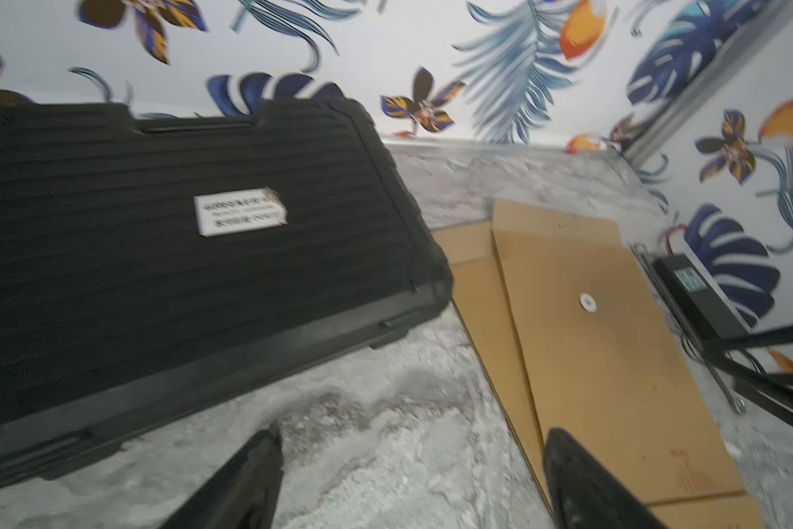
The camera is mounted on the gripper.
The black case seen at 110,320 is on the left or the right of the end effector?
Left.
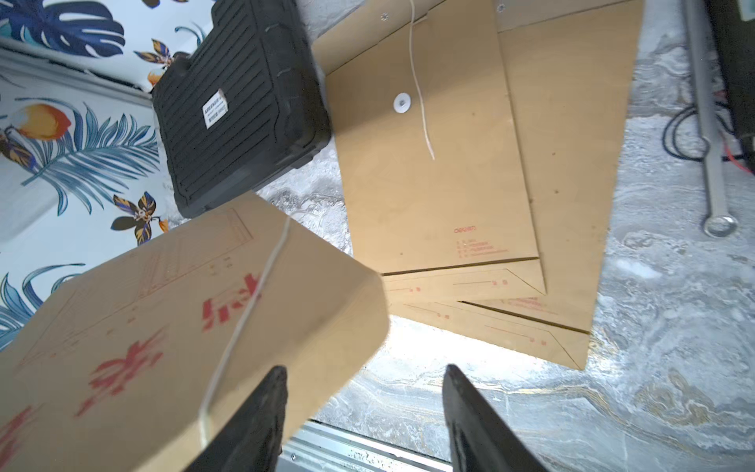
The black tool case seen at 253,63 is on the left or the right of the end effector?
Left.
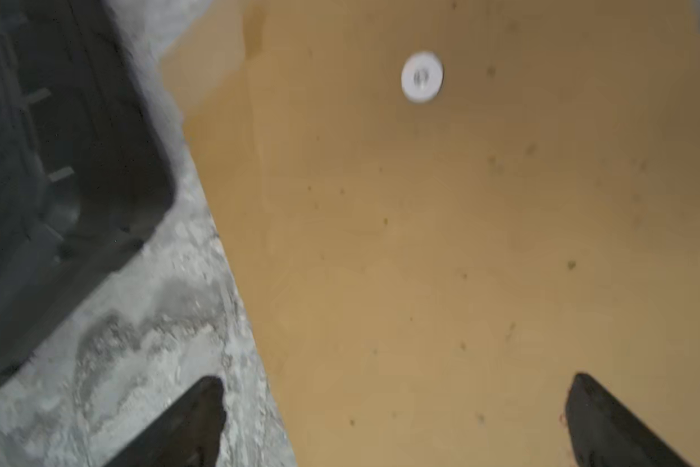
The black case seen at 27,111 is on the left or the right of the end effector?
Left.
